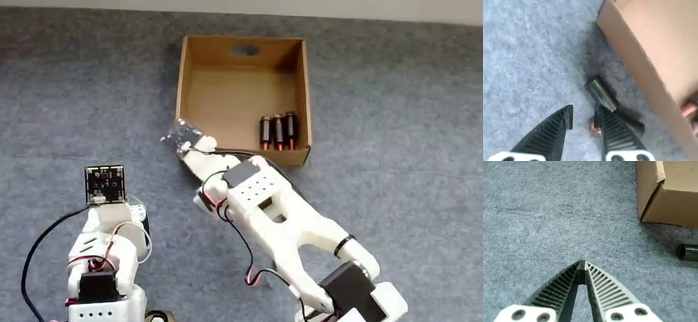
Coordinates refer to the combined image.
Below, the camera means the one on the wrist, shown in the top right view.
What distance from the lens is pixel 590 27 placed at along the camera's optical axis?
150 mm

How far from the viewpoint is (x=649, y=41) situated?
0.502 ft

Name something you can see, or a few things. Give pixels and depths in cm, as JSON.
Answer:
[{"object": "box wall", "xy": [640, 64], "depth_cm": 11.3}, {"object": "dark sleeve", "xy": [600, 92], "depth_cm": 14.4}]

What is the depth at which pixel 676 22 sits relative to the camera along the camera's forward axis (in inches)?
6.02

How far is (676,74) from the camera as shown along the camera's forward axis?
15.9cm

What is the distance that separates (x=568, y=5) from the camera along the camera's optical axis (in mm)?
146

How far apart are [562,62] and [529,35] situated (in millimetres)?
39

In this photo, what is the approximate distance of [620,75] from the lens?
6.22 inches

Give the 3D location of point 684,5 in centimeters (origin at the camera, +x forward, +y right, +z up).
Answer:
(15.1, 9.1, 7.5)

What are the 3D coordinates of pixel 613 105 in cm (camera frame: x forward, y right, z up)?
(15.1, 2.0, -2.5)

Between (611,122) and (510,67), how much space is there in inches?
4.35

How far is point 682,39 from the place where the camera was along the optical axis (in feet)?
0.51

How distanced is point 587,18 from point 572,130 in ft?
0.38

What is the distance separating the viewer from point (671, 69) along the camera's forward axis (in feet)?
0.52

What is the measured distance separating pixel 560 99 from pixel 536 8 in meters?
0.09
